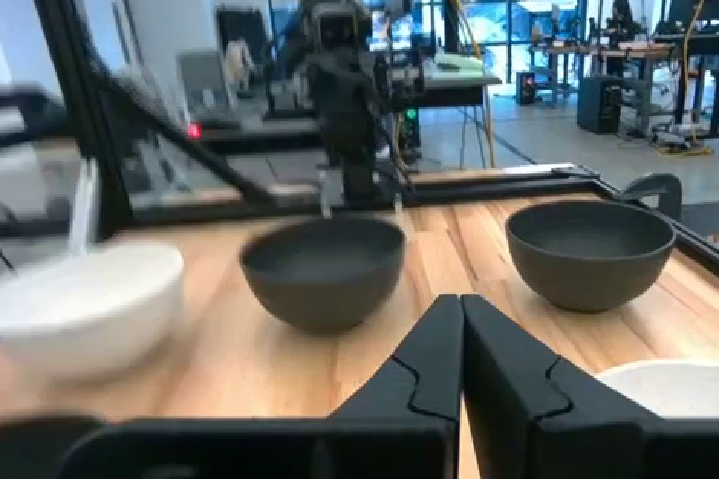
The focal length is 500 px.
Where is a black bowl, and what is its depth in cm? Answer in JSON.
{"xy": [591, 247], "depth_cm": 52.2}
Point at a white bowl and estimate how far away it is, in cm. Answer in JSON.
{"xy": [107, 317], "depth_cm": 35.8}
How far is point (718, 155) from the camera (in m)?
3.794
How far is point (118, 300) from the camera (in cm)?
46.6
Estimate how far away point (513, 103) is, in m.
5.181
